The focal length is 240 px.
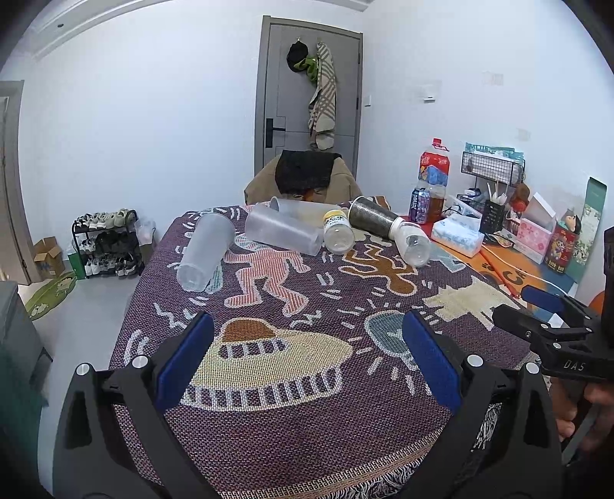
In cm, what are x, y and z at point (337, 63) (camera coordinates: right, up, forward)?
(26.3, 154.4, 154.5)

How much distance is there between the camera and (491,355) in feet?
0.747

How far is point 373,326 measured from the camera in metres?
0.302

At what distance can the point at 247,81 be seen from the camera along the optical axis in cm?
144.2

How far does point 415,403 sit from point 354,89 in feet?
7.072

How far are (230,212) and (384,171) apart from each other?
4.506 ft

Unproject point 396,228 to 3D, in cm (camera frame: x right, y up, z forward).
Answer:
(21.4, 4.2, 53.2)

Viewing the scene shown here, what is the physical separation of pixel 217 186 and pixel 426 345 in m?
1.897

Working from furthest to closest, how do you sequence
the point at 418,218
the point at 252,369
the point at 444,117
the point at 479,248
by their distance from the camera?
the point at 444,117, the point at 418,218, the point at 479,248, the point at 252,369

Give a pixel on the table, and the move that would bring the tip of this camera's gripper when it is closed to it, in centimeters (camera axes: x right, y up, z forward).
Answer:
(307,403), offset (0.1, -12.1, 6.7)

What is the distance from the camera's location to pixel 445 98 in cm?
94.1

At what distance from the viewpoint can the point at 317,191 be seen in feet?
3.770

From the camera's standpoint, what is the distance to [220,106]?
4.839 ft

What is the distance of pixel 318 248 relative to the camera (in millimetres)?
477

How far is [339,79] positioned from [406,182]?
3.525 feet

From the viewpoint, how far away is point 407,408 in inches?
7.26

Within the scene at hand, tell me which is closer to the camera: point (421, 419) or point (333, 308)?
point (421, 419)

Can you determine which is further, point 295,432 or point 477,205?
point 477,205
